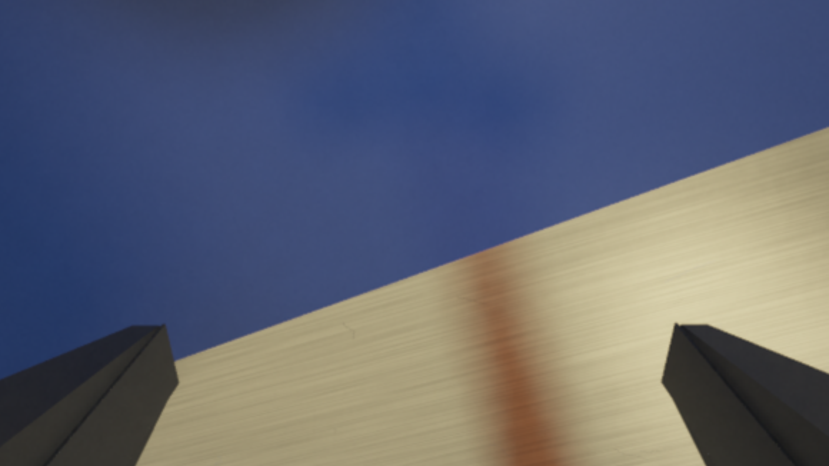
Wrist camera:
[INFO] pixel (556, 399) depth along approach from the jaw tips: 8.4cm
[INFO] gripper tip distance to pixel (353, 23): 10.1cm
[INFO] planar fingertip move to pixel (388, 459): left: 1.6cm / down: 14.4cm
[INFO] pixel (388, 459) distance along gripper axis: 8.7cm
